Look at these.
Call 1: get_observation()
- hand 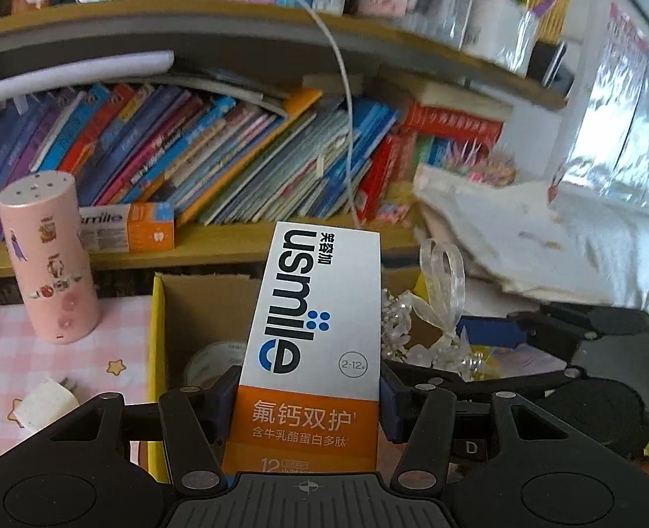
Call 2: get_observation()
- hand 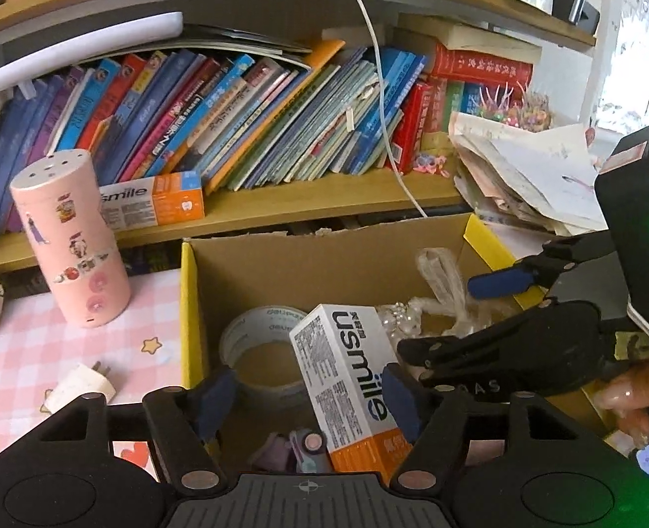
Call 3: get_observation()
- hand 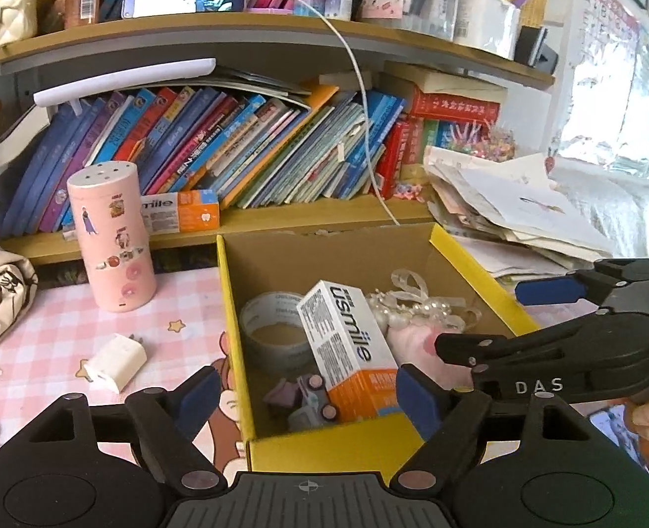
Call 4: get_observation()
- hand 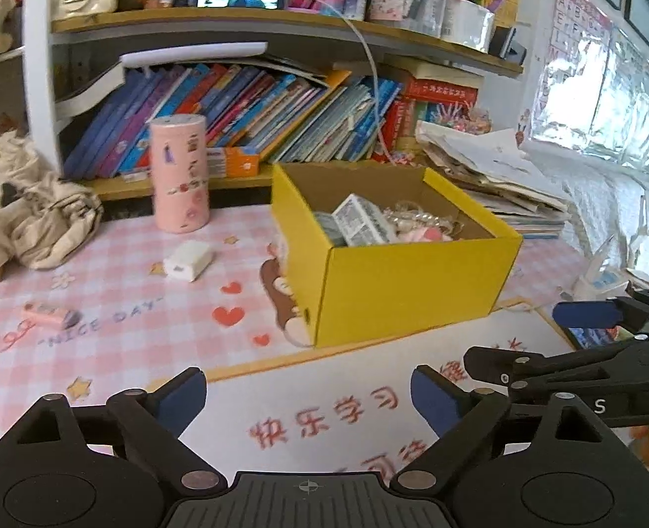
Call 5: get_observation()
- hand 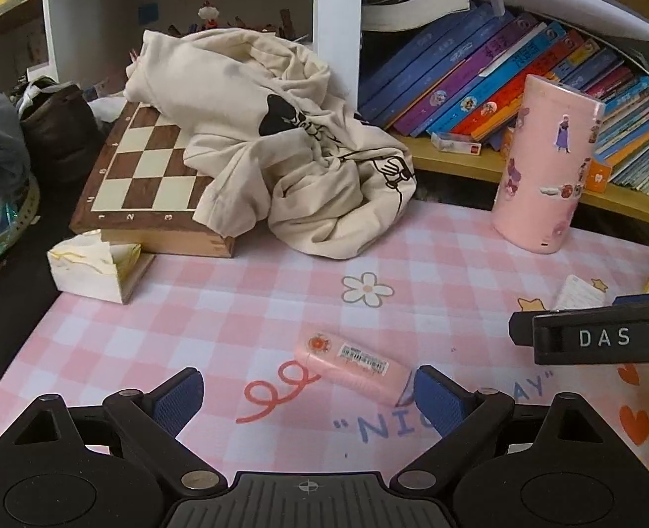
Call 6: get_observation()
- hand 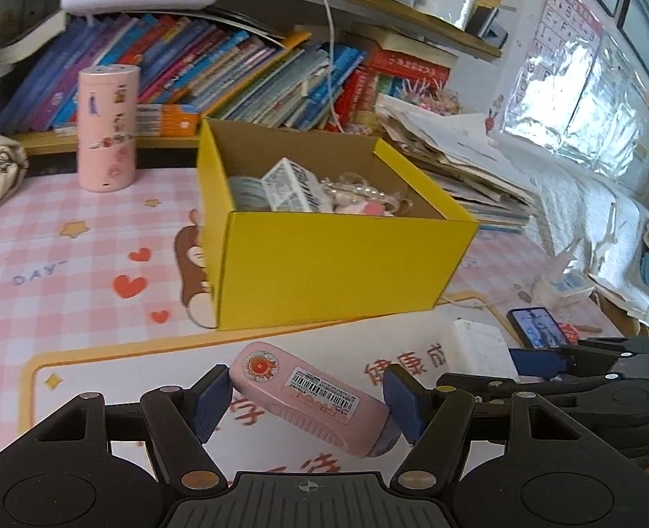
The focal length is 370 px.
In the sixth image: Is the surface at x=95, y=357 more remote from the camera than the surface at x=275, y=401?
yes
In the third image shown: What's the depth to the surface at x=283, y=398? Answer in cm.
The distance from the camera to the surface at x=283, y=398 is 28.4 centimeters.
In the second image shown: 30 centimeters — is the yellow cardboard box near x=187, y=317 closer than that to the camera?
yes
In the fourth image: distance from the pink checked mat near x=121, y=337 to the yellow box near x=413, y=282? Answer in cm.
The pink checked mat near x=121, y=337 and the yellow box near x=413, y=282 sit about 30.1 centimeters from each other.
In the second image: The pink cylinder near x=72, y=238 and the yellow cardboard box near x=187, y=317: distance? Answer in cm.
The 3D distance between the pink cylinder near x=72, y=238 and the yellow cardboard box near x=187, y=317 comes to 16.5 centimeters.
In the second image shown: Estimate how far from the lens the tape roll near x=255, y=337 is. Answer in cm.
The tape roll near x=255, y=337 is at a depth of 30.9 centimeters.
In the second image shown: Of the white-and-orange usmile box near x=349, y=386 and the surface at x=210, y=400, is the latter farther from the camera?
no
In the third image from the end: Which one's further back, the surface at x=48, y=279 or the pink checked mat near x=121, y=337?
Between the pink checked mat near x=121, y=337 and the surface at x=48, y=279, the one that lies farther from the camera is the surface at x=48, y=279.
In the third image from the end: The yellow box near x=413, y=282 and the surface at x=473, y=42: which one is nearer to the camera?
Between the yellow box near x=413, y=282 and the surface at x=473, y=42, the one closer to the camera is the yellow box near x=413, y=282.
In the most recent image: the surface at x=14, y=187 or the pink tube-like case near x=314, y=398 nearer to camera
Weighing the surface at x=14, y=187 against the pink tube-like case near x=314, y=398 for camera distance, the nearer is the pink tube-like case near x=314, y=398.
